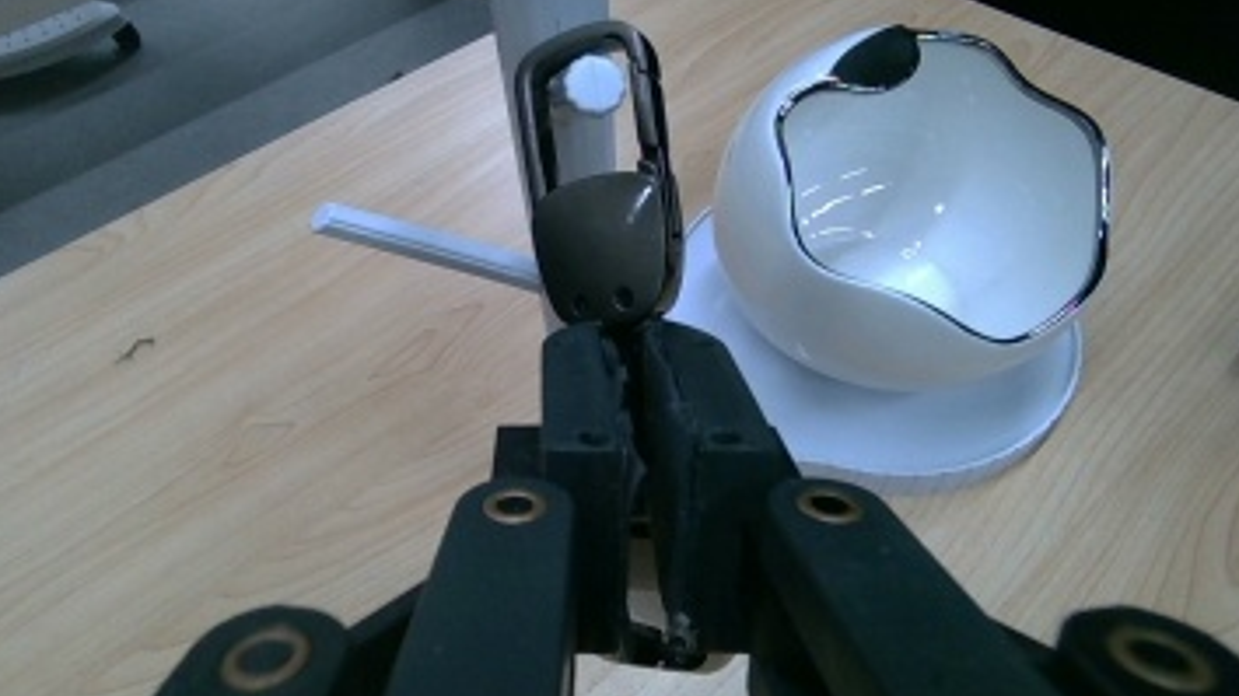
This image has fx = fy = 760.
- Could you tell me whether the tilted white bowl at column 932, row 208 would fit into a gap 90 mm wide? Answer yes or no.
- No.
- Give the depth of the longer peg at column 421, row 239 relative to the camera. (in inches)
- 6.4 in.
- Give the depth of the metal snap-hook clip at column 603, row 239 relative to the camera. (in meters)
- 0.118 m.
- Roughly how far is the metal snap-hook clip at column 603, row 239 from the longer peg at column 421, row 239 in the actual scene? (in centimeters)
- 5.7 cm.
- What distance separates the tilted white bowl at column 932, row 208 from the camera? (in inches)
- 12.4 in.
